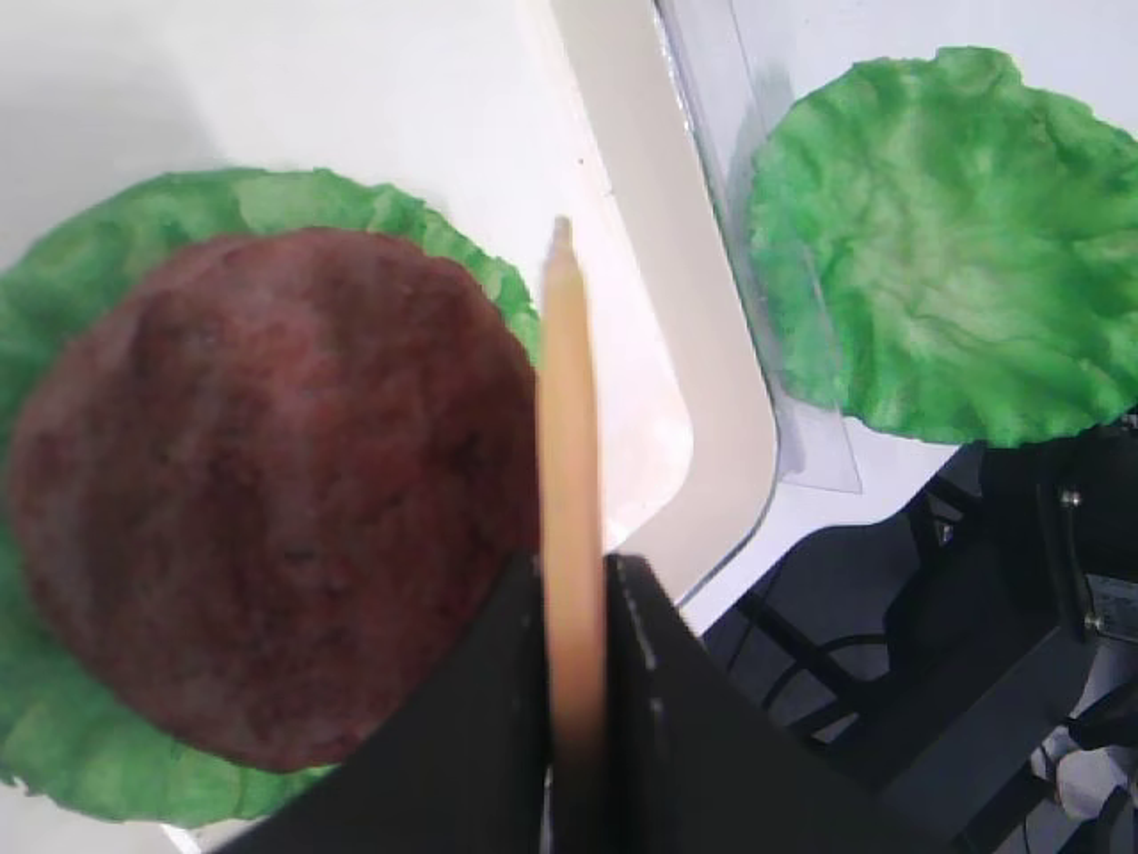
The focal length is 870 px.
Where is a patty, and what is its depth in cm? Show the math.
Pixel: (269, 516)
Edge pixels: (98, 677), (461, 266)
Size in the image = √((461 - 98)² + (677 - 266)²) = 548 px
Physical size ≈ 8.4 cm
Distance from the camera = focal length · physical size / size in the image = 870 · 8.4 / 548 = 13.3 cm
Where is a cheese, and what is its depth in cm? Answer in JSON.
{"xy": [569, 483], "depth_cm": 8.9}
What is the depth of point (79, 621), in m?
0.124
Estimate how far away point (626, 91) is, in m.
0.213
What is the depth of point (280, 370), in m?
0.134
